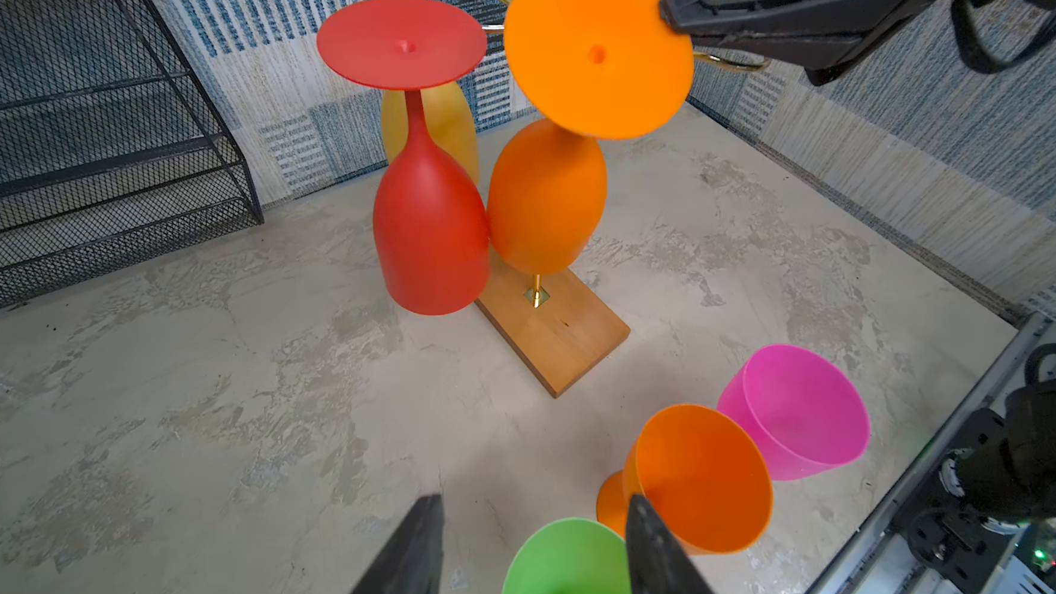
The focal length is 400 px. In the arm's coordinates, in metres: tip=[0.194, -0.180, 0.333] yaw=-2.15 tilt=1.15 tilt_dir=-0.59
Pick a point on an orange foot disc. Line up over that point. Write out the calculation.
Orange foot disc: pixel (598, 61)
Where the gripper would land: (517, 590)
Offset right in the image ≈ 0.028 m
Offset up in the image ≈ 0.145 m
Image right, in the arm's axes = (cos(yaw), sin(yaw)) = (cos(-2.15), sin(-2.15)) = (-0.547, -0.837)
Image up, in the arm's axes = (-sin(yaw), cos(yaw)) = (0.837, -0.547)
Move = offset right * image right + offset up * image up = 0.028 * (-0.547, -0.837) + 0.145 * (0.837, -0.547) = (0.106, -0.103) m
Goal = tip + move = (0.194, -0.180) + (0.106, -0.103) = (0.300, -0.283) m
Length of the move = sqrt(0.106^2 + (-0.103)^2) = 0.148 m
Lined up to begin with (within 0.02 m)? 0.148 >= 0.02, so no
